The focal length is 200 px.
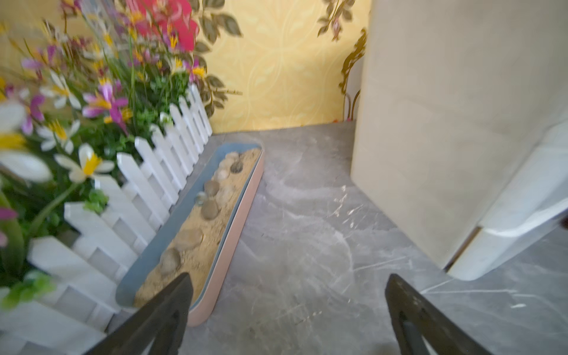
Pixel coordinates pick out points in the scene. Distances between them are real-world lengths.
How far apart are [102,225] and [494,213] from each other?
0.37m

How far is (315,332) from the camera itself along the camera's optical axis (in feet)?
0.63

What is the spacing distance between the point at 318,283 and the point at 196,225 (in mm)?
168

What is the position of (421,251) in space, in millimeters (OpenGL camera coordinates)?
(164, -90, -240)

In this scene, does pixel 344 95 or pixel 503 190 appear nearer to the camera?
pixel 503 190

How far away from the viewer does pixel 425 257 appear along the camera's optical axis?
234 millimetres

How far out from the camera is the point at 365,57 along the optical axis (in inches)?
8.91

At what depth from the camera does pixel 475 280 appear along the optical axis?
211mm

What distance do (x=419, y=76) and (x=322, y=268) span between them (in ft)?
0.69

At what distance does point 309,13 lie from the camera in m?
0.40

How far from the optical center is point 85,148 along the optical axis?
0.15m

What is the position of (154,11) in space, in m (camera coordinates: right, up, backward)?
(-0.255, 0.292, -0.384)

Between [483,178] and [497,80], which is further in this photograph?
[483,178]

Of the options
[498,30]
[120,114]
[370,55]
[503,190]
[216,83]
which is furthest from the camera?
[216,83]

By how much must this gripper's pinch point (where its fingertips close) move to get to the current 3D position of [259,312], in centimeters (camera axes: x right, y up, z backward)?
(-2.8, -8.8, -11.4)

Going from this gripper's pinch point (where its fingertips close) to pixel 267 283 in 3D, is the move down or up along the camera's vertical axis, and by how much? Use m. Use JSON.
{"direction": "down", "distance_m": 0.070}

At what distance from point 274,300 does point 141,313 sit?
0.17 meters

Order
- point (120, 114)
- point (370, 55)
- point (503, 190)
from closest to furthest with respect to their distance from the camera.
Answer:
point (503, 190) < point (120, 114) < point (370, 55)

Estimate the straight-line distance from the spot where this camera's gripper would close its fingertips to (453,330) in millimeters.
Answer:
62

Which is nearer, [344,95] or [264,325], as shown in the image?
[264,325]

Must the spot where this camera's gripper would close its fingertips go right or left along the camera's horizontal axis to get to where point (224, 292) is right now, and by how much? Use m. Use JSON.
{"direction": "left", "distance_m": 0.070}

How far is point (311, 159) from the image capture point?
1.294ft

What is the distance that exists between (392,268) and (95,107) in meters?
0.35

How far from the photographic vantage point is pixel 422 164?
204 mm

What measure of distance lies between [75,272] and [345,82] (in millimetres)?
532

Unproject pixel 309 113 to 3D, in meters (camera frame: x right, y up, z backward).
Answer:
(0.061, 0.143, -0.516)

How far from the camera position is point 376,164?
26.6cm
